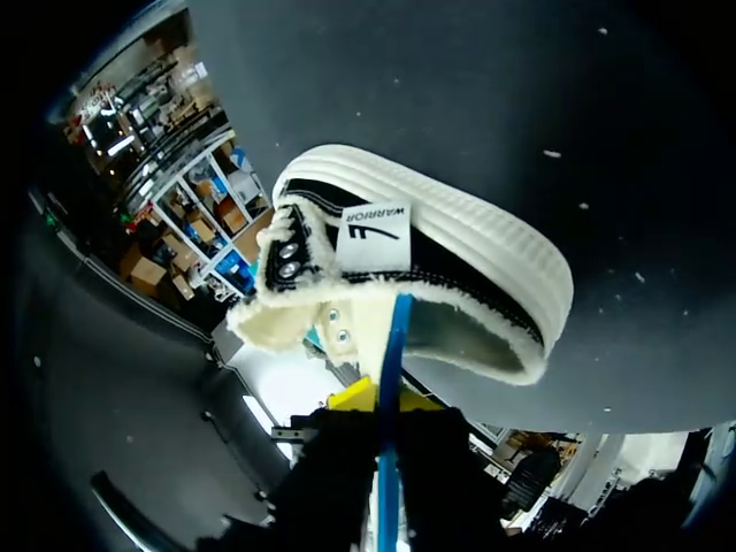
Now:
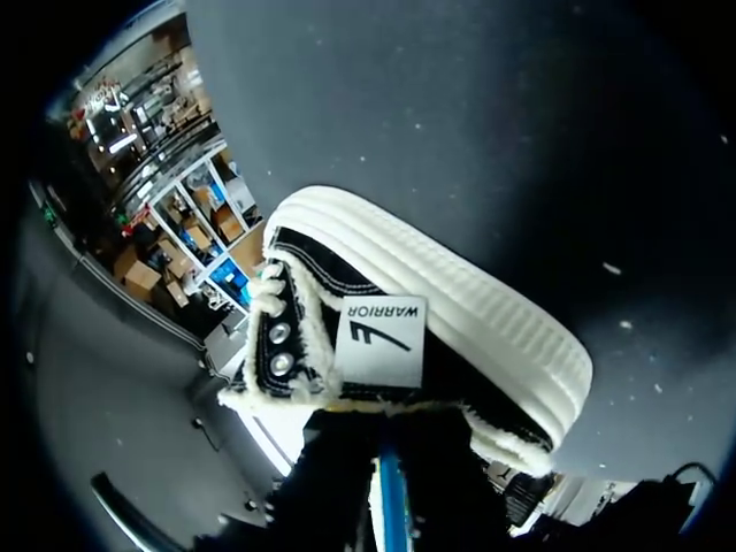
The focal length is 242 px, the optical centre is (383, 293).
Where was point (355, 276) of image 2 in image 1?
[354, 199]
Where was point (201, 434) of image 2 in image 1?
[210, 426]
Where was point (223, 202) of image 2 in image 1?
[226, 195]
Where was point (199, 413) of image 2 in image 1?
[208, 406]
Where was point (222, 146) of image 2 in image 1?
[223, 139]
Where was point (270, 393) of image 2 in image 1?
[278, 289]
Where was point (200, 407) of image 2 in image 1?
[209, 400]
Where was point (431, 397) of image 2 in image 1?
[420, 278]
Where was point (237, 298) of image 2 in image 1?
[243, 289]
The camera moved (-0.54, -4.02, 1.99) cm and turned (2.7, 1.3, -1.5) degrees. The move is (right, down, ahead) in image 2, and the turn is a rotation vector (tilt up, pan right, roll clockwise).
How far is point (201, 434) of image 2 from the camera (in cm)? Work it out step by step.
Match in image 1: (210, 426)
Lens distortion: too large to triangulate
Depth by eye ≈ 254.9 cm
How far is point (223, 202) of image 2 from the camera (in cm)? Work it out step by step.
Match in image 1: (226, 195)
Lens distortion: too large to triangulate
Depth by eye ≈ 212.7 cm
